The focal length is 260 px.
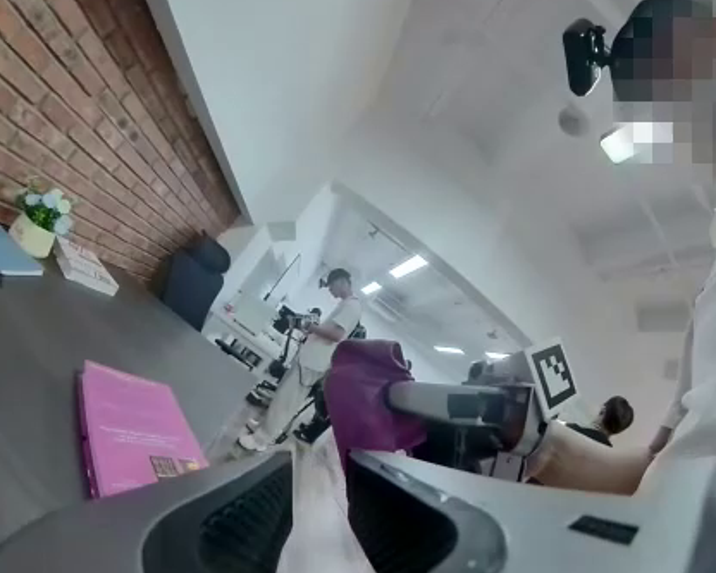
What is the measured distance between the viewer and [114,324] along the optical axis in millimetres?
454

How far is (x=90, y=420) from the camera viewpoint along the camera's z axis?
6.81 inches

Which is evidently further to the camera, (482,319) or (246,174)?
(482,319)

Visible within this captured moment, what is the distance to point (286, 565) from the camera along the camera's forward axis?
854 millimetres

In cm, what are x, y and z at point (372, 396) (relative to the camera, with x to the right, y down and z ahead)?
(1.3, 8.8, 19.7)

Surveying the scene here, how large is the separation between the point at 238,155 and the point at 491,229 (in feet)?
6.889

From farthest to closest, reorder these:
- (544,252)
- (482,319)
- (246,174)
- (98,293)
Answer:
(482,319), (544,252), (246,174), (98,293)

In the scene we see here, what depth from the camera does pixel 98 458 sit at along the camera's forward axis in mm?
144

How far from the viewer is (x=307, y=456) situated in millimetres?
2292

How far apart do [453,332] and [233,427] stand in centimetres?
465.7

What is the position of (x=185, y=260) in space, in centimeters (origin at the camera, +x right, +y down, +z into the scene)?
(-91.1, -16.3, 120.8)

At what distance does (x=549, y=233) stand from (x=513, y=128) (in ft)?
3.653

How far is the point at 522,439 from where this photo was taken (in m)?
0.174

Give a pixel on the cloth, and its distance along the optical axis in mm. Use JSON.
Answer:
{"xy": [360, 400], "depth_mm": 197}

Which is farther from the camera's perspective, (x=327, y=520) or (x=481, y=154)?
(x=481, y=154)

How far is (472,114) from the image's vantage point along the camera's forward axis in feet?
6.749

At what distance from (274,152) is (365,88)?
1.099 metres

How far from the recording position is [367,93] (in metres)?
1.962
